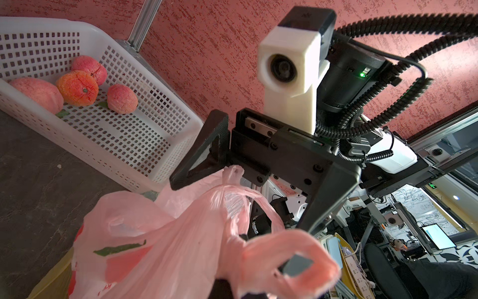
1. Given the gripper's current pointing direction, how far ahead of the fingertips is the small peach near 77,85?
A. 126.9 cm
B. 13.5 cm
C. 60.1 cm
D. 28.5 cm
D. 28.5 cm
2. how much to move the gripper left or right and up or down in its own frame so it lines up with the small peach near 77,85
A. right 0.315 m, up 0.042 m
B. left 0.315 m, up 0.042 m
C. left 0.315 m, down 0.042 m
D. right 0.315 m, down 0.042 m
B. left 0.315 m, up 0.042 m
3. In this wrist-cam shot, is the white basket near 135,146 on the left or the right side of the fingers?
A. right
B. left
B. left
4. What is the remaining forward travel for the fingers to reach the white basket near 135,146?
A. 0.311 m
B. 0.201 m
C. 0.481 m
A. 0.311 m
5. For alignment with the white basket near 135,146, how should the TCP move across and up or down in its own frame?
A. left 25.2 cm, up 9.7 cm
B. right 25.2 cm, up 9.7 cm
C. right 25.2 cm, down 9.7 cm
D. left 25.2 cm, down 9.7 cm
D. left 25.2 cm, down 9.7 cm
